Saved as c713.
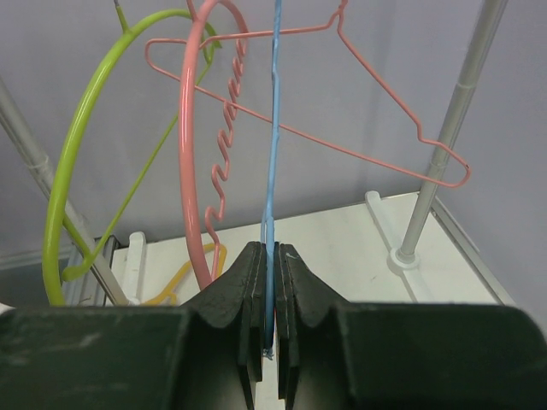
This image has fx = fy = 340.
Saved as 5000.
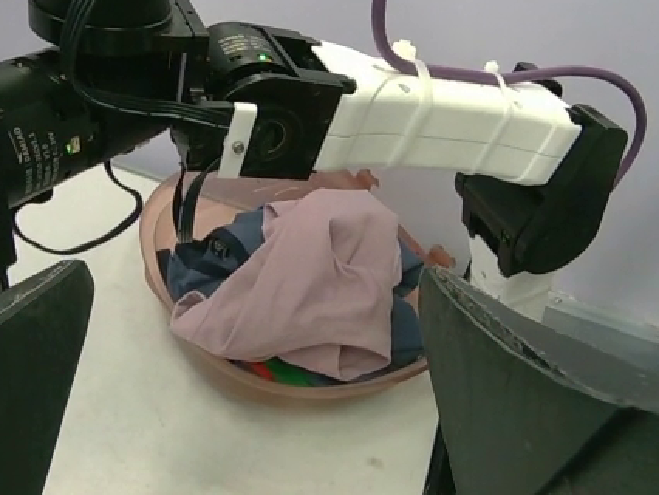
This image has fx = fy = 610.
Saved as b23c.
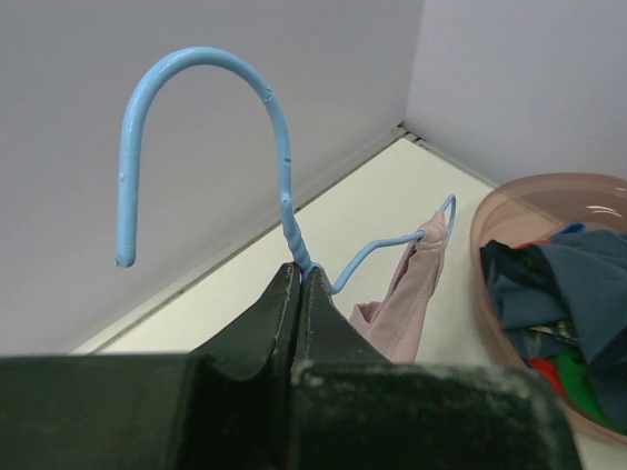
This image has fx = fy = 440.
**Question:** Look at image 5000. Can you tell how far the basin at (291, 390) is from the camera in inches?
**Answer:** 24.6 in

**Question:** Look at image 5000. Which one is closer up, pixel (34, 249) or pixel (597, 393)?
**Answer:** pixel (597, 393)

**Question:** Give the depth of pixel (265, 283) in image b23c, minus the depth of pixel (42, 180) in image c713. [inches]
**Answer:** 14.1 in

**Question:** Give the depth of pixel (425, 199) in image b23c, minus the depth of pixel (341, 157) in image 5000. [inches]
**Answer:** 20.4 in

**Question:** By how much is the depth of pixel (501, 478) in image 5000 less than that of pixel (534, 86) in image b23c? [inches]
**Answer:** 24.8 in

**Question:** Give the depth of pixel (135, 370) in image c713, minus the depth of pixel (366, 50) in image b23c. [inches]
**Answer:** -28.6 in

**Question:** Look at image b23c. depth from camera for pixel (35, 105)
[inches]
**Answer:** 16.9 in

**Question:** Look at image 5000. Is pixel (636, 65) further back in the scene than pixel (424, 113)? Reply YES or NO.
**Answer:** YES

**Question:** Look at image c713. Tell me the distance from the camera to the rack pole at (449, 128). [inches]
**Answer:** 16.9 in

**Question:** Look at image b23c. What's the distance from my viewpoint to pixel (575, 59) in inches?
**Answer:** 26.0 in

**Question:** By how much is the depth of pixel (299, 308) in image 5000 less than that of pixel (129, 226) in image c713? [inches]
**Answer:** 4.3 in

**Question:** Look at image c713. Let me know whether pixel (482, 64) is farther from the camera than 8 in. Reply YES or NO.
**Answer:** YES

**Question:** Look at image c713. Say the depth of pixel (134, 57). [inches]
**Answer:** 19.8 in

